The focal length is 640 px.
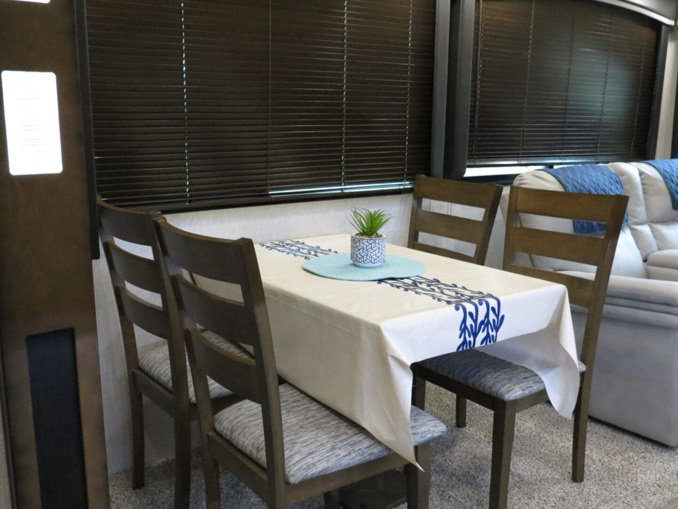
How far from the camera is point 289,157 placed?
249 cm

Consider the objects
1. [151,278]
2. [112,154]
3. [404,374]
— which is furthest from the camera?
[112,154]

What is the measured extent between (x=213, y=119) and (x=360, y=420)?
4.13 feet

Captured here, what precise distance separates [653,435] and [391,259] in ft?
4.16

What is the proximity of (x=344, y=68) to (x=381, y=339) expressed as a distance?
4.84 feet

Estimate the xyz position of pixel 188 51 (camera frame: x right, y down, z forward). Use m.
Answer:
(-0.51, -0.68, 2.16)

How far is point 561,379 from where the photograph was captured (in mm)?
1910

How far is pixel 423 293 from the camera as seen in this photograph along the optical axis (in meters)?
1.71

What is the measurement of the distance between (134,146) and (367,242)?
850mm

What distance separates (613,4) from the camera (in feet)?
11.6

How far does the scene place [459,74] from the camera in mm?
2891

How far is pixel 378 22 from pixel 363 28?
9 centimetres

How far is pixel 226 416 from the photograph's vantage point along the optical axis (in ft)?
5.25

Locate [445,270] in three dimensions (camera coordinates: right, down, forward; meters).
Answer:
(0.33, 0.05, 1.98)

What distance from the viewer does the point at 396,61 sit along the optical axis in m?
2.72

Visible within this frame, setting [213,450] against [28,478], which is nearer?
[28,478]

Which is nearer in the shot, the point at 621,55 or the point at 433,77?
the point at 433,77

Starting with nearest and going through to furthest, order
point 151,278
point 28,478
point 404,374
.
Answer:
1. point 28,478
2. point 404,374
3. point 151,278

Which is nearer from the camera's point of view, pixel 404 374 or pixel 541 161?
pixel 404 374

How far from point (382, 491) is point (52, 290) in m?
1.35

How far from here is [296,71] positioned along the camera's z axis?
2.43m

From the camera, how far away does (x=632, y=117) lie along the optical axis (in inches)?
153

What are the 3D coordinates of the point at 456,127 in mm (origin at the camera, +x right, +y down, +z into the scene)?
(535, -583, 2939)
